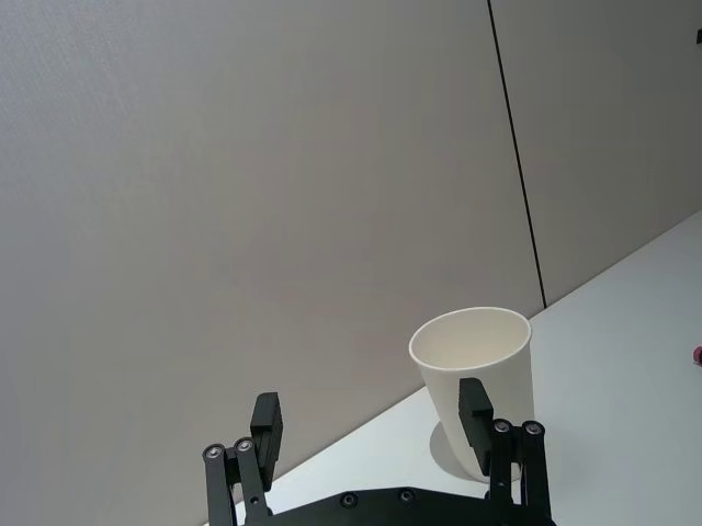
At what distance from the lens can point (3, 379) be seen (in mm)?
285

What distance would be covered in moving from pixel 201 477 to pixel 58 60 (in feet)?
1.07

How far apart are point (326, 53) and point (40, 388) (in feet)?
1.10

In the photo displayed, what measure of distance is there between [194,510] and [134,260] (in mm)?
212

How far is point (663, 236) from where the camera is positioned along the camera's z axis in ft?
2.05

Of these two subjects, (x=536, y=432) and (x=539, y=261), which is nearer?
(x=536, y=432)

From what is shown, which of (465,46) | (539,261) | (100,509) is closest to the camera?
(100,509)

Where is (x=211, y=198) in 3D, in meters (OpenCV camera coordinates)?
(-0.110, -0.045, 0.337)

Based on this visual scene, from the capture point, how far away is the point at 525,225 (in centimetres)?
50.3

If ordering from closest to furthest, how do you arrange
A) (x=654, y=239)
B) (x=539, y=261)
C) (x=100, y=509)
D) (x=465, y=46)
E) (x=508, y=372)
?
(x=508, y=372), (x=100, y=509), (x=465, y=46), (x=539, y=261), (x=654, y=239)

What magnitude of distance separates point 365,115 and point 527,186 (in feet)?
0.72

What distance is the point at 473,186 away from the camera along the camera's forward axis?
0.46 meters

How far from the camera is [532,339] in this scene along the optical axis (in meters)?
0.47

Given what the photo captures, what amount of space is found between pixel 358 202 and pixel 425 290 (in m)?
0.12

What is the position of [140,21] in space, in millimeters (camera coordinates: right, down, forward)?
(-149, -166, 302)

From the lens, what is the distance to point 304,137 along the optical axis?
0.37 metres

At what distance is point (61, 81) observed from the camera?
284 millimetres

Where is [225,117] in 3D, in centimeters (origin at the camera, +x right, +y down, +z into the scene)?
(-9.9, -10.8, 33.6)

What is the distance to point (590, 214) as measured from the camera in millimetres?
553

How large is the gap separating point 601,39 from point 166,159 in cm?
51.7

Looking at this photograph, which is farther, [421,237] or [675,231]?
[675,231]

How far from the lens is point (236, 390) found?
14.26 inches

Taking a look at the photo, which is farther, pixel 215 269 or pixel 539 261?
pixel 539 261
